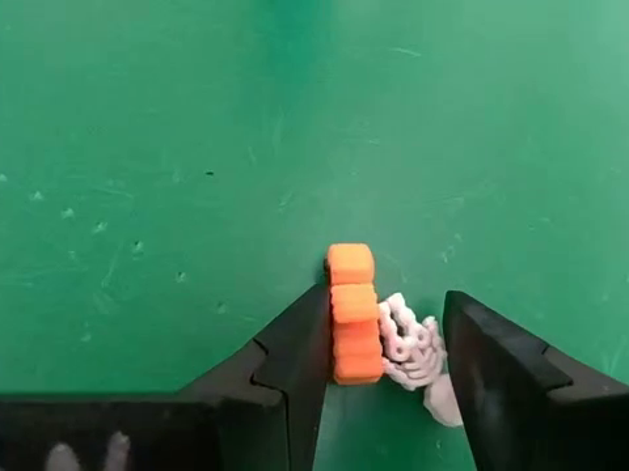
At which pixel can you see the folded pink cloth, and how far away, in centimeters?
no folded pink cloth in view
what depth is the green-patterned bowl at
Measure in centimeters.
no green-patterned bowl in view
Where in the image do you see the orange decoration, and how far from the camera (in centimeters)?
351,314, 9.9 cm
